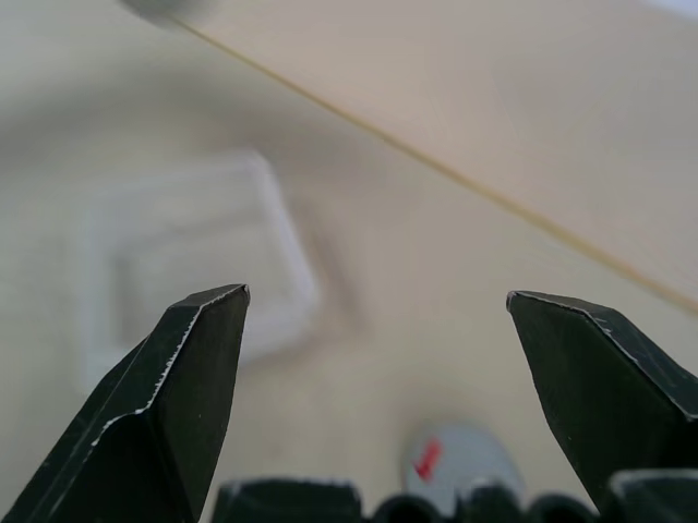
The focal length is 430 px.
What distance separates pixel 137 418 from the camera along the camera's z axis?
5.8 centimetres

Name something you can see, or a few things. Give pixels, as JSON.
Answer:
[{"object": "grey lid", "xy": [458, 463]}]

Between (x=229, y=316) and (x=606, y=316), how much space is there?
72 millimetres

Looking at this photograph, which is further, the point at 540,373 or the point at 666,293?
the point at 666,293

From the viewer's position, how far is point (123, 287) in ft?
0.776

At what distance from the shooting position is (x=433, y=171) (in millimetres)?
308

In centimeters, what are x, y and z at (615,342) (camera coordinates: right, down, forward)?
(4.3, 1.3, 6.8)

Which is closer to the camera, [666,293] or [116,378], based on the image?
[116,378]

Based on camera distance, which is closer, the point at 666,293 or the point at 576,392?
the point at 576,392

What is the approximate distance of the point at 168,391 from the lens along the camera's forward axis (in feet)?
0.203

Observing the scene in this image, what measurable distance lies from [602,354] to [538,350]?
0.82 inches

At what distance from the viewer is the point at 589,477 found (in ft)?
0.242

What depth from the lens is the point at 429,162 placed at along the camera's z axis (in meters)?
0.313

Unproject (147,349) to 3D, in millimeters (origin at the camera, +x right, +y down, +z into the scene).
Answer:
(-30, 14, 67)

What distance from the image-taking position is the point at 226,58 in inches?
14.93

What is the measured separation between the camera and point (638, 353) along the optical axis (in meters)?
0.066
